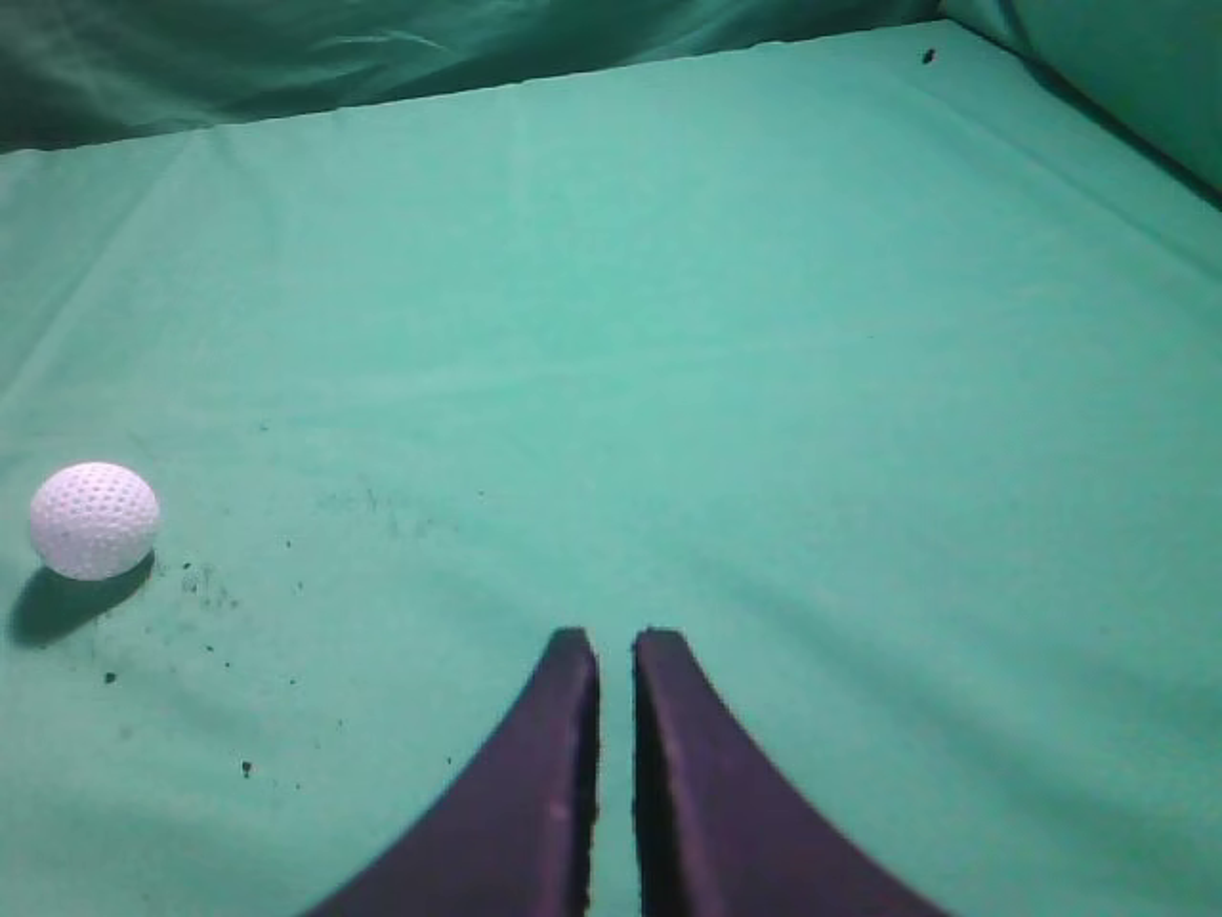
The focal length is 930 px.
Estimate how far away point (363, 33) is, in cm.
70.6
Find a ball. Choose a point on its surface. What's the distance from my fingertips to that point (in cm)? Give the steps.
Where the fingertips would meet: at (606, 620), depth ≈ 12.1 cm
Ball: at (94, 518), depth ≈ 31.2 cm
Forward = object depth - fingertip depth = 31.2 - 12.1 = 19.1 cm
Right of the fingertips ≈ -17.1 cm
Down from the fingertips ≈ 0.6 cm
Straight-line distance = √(forward² + right² + down²) = √(19.1² + (-17.1)² + 0.6²) = 25.6 cm
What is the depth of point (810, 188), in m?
0.510
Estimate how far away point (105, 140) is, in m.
0.739
